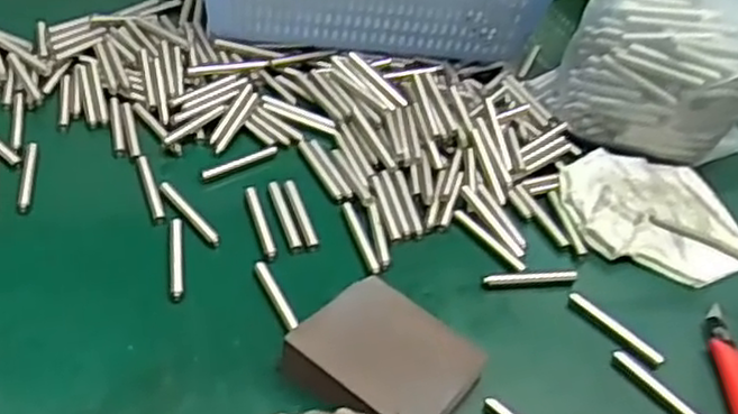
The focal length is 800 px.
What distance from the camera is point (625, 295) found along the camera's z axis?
1.724ft

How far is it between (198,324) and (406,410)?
12.0 centimetres

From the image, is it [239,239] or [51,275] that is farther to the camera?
[239,239]

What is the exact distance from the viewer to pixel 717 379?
0.47m

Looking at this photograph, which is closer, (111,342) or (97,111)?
(111,342)

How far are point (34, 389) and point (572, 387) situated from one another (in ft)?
0.91

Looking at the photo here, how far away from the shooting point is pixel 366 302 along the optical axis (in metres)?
0.43

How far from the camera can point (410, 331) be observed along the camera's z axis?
42.5 centimetres

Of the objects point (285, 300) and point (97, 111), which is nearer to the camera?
point (285, 300)

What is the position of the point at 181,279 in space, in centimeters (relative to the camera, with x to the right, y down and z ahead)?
(-10.5, 4.1, 44.4)

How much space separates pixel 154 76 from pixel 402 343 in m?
0.28

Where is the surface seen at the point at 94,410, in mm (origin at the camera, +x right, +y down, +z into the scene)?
(-132, 98, 379)

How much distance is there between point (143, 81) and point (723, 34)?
406mm

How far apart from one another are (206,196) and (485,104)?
214 mm

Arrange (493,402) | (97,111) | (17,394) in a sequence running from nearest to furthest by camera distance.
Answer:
(17,394) < (493,402) < (97,111)

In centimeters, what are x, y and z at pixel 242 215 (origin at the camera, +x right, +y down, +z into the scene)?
(-7.9, 0.6, 49.3)

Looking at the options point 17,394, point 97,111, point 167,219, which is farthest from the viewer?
point 97,111

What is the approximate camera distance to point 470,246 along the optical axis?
514 mm

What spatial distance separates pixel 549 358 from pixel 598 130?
0.21 meters

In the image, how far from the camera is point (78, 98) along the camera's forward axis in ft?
1.79

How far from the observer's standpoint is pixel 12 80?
0.55 m

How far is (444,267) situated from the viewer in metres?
0.50

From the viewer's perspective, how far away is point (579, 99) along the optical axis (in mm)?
607
